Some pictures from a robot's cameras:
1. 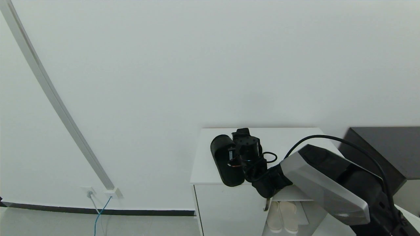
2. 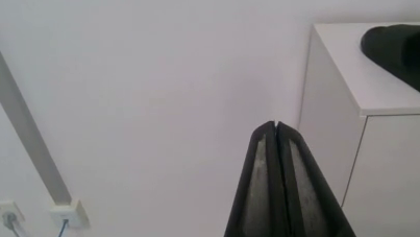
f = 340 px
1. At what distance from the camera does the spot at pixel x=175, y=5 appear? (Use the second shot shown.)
68.1 centimeters
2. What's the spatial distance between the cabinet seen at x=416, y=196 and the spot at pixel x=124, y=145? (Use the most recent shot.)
66.1 centimeters
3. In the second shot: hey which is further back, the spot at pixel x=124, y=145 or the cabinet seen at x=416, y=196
the spot at pixel x=124, y=145
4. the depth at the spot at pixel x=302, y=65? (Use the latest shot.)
74.0 centimeters
